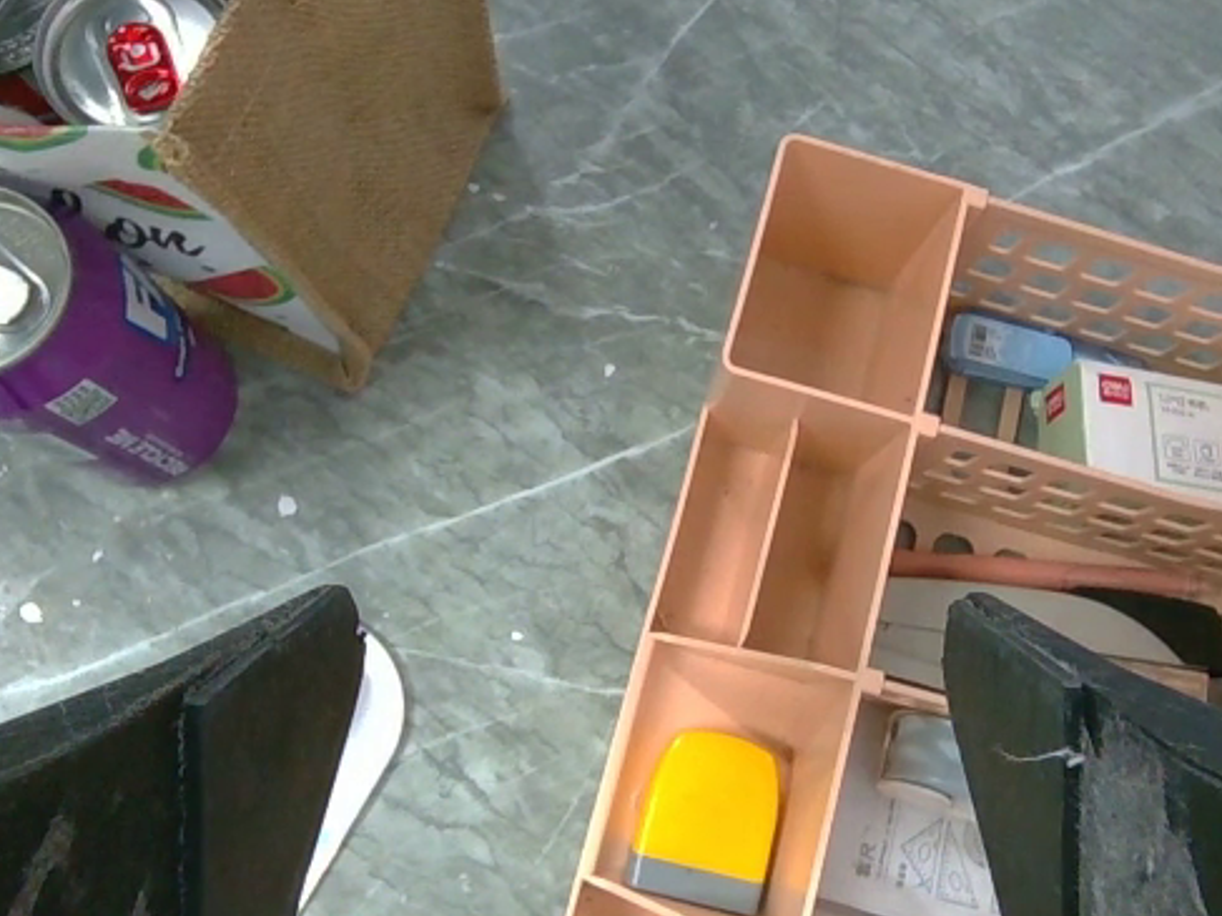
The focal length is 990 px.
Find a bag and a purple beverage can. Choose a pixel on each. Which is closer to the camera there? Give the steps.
Bag: pixel (337, 106), depth: about 28.7 cm
Purple beverage can: pixel (8, 314), depth: about 25.5 cm
Comparison: 25.5 < 28.7
Closer to the camera: purple beverage can
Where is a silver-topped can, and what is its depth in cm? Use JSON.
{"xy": [121, 43], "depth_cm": 25.1}
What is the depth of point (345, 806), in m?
0.343
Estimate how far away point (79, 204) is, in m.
0.271
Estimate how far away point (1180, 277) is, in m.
0.331
